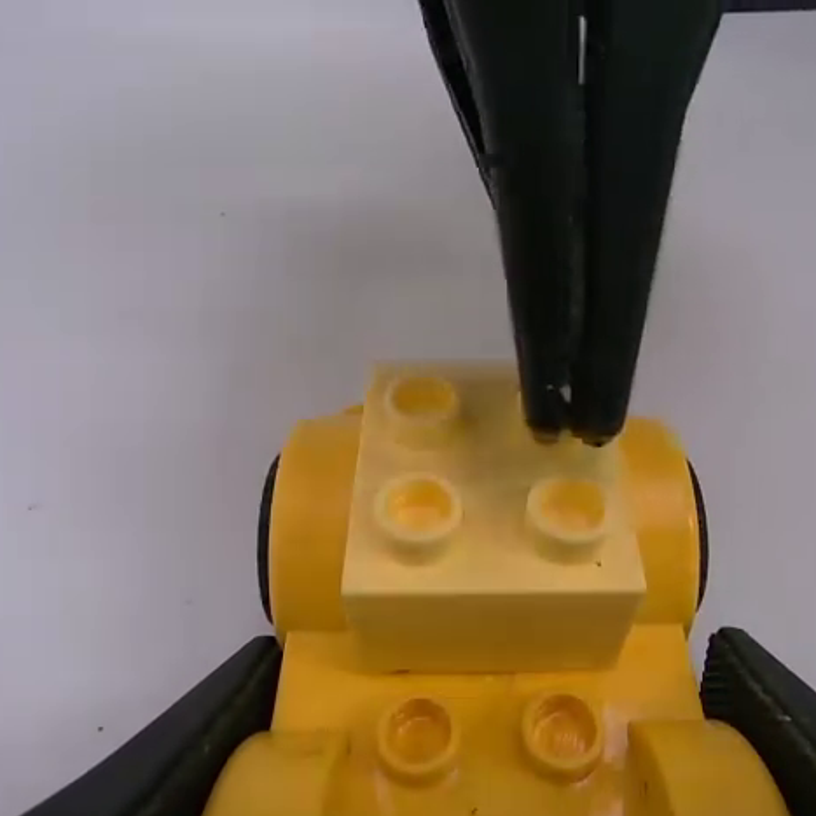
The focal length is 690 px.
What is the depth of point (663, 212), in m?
0.067
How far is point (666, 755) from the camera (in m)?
0.067
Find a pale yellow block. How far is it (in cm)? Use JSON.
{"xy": [490, 603], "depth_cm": 6.9}
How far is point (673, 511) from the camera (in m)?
0.085
